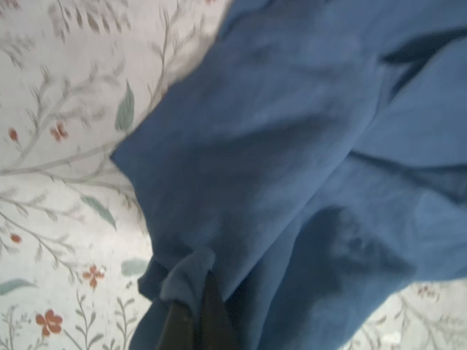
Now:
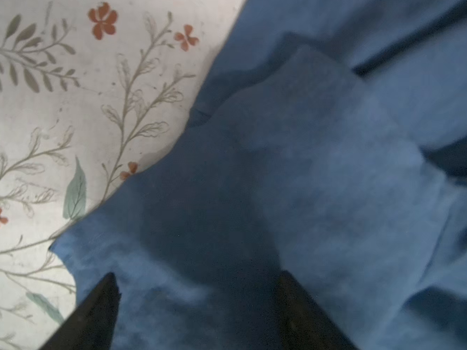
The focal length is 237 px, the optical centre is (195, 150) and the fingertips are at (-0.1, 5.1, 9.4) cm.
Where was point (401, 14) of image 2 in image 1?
out of view
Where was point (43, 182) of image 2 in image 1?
[99, 101]
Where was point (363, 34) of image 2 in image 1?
out of view
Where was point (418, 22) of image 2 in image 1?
out of view
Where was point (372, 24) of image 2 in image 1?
out of view
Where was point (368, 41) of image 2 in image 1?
out of view
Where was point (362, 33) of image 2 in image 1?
out of view
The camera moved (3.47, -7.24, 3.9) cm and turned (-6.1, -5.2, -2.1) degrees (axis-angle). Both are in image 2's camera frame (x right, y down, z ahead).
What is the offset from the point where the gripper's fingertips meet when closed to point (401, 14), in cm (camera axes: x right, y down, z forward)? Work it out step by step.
Match in image 1: out of view, so can't triangulate
Estimated depth ≈ 10.2 cm
Right of the camera ≈ 8.9 cm
Down from the camera ≈ -5.5 cm
From the fingertips = (right, down, depth) − fingertips = (8.9, -5.5, 10.2) − (-0.1, 5.1, 9.4) = (9.0, -10.6, 0.8) cm
Is that point where the fingertips would close? no
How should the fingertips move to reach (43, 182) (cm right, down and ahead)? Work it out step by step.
Match in image 1: (99, 101)
Lens distortion: small
With the camera's turn undone = (99, 101) rotated by (6.1, 5.2, 2.1) degrees = (123, 73)
Shift in y = 73 − 182 = -109 px
Pixels from centre = 73 − 150 = -77 px
Depth = (focal length × move down − pixels from centre × move ahead) / shift = (237 × (-7.24) − (-77) × 3.9) / (-109) = (-1715.88 − (-300.3)) / (-109) = -1415.58 / (-109) = 13.0 cm
Right of the camera = (x − centre x) × depth / focal length = (43 − 195) × 13.0 / 237 = -8.3 cm
Down from the camera = (y − centre y) × depth / focal length = (182 − 150) × 13.0 / 237 = 1.8 cm
From the fingertips = (right, down, depth) − fingertips = (-8.3, 1.8, 13.0) − (-0.1, 5.1, 9.4) = (-8.2, -3.3, 3.6) cm
Is that point where the fingertips would close? no
